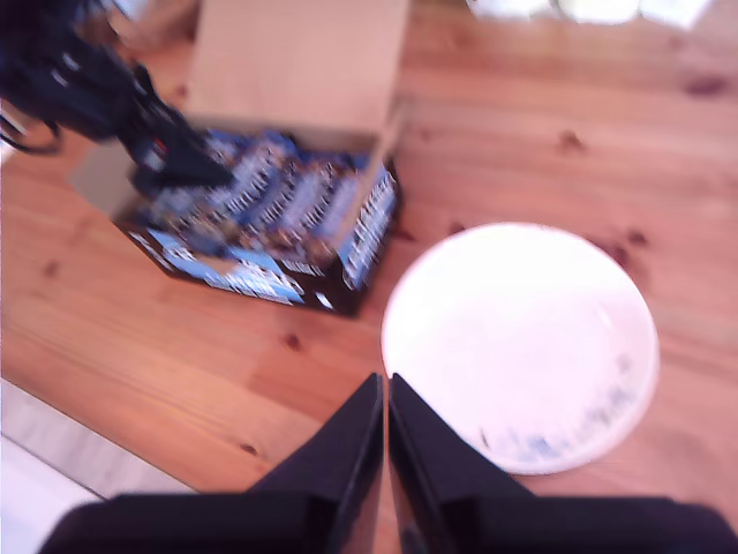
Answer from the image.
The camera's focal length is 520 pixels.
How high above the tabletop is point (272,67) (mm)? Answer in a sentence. Relative to the tabletop, the height of point (272,67) is 117 mm.
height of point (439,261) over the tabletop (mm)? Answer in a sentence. Relative to the tabletop, the height of point (439,261) is 32 mm.
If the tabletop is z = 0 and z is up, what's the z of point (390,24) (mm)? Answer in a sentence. Point (390,24) is 136 mm above the tabletop.
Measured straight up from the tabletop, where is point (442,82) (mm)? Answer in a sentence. Measured up from the tabletop, point (442,82) is at 0 mm.
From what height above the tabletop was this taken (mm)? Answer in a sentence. The camera is 398 mm above the tabletop.
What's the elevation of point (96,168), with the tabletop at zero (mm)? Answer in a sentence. Point (96,168) is 118 mm above the tabletop.
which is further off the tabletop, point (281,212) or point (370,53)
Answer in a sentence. Of point (281,212) and point (370,53), point (370,53) is higher.
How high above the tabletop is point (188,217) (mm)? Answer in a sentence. Measured up from the tabletop, point (188,217) is at 68 mm.
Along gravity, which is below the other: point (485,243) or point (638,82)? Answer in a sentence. The one that's lower is point (638,82).
